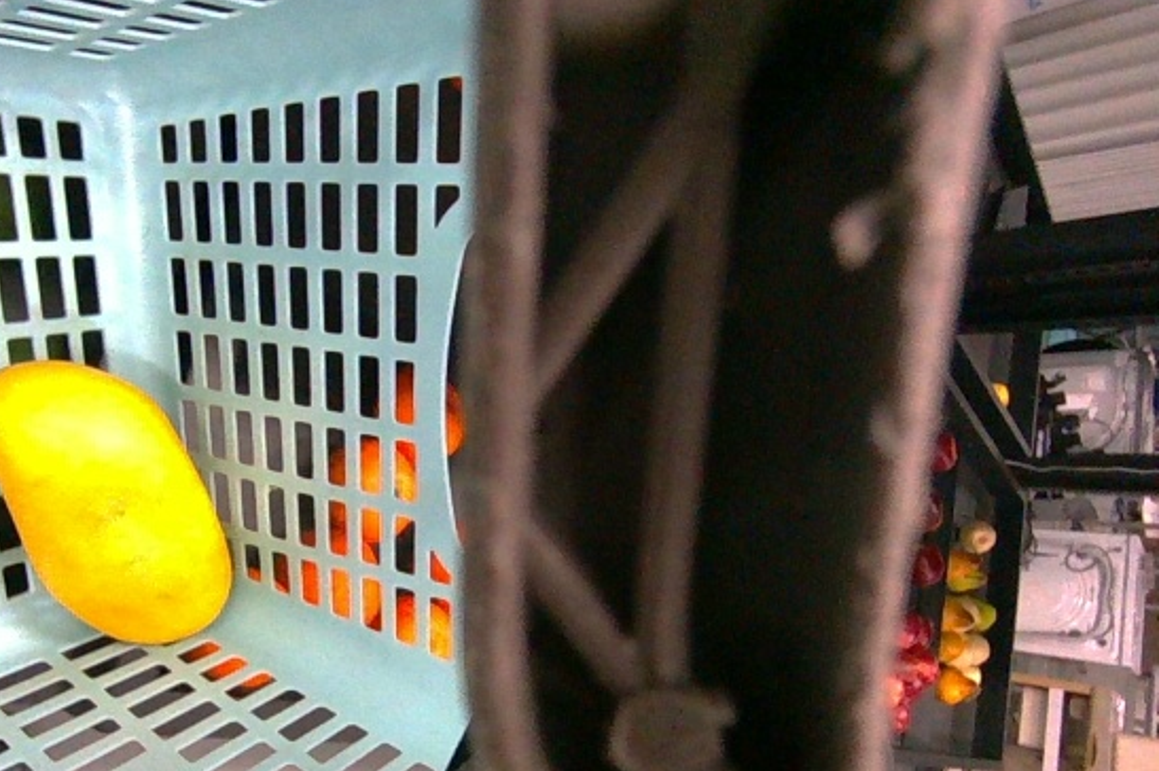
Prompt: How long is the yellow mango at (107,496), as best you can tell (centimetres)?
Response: 10.5 cm

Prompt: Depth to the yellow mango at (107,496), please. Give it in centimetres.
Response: 27.3 cm

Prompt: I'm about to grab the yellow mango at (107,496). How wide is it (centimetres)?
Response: 5.8 cm

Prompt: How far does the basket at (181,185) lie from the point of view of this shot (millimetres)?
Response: 284 mm

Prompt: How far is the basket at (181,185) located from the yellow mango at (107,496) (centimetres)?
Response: 10.8 cm

